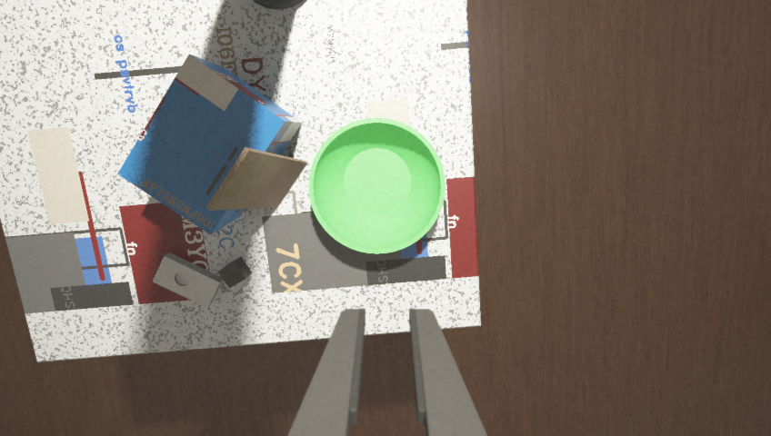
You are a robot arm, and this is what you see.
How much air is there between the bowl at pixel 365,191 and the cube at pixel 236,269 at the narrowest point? 12 centimeters.
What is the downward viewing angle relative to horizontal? 79 deg.
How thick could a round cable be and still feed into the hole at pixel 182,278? 2 centimeters.
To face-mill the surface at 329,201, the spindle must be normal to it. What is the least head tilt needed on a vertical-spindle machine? 56 deg.
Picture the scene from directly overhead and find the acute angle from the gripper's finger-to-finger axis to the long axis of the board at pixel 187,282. 28 deg.
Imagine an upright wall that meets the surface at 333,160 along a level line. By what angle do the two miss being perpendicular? 55 deg.
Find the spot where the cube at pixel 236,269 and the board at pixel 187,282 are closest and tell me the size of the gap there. 1 centimeter.
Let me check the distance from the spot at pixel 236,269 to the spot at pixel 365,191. 17 centimeters.
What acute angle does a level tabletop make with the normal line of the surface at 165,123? 90 deg.
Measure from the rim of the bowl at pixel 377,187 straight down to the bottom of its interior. 5 centimeters.
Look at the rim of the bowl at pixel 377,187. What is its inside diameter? 13 centimeters.
